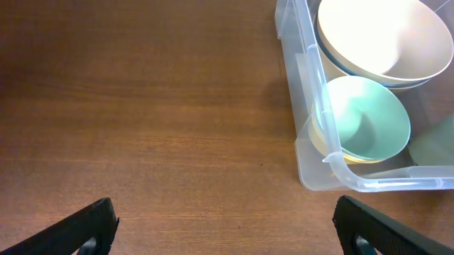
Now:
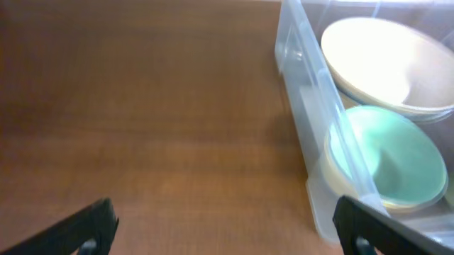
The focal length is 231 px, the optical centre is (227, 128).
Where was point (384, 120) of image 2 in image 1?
[367, 88]
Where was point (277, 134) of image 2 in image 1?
[272, 99]
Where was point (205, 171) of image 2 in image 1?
[207, 131]
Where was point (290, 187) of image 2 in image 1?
[281, 145]
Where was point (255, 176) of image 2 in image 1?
[251, 135]
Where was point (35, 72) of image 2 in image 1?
[43, 37]
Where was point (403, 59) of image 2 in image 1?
[397, 26]
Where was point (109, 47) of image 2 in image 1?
[111, 10]
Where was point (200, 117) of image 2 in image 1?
[202, 82]
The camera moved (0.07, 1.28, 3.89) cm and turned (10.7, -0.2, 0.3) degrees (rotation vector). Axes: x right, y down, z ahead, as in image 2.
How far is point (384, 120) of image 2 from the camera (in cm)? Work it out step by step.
Match in image 1: (367, 88)
Lens distortion: small
Without the rotation = (367, 88) rotated by (-10.7, 0.2, -0.3) degrees = (366, 131)
Parallax in x = 366 - 384 = -18 px
Pixels from centre = 366 - 227 = 139 px
Depth = (focal length * move right - pixels from centre * move ahead) / parallax = (231 * 0.07 - 139 * 3.89) / (-18) = (16.17 - 540.71) / (-18) = -524.54 / (-18) = 29.1 cm
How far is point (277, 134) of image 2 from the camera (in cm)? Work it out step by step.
Match in image 1: (272, 99)
Lens distortion: small
Without the rotation = (272, 99) rotated by (-10.7, 0.2, -0.3) degrees = (273, 142)
Parallax in y = 142 - 134 = 8 px, too small to triangulate
Estimated depth: about 34.2 cm
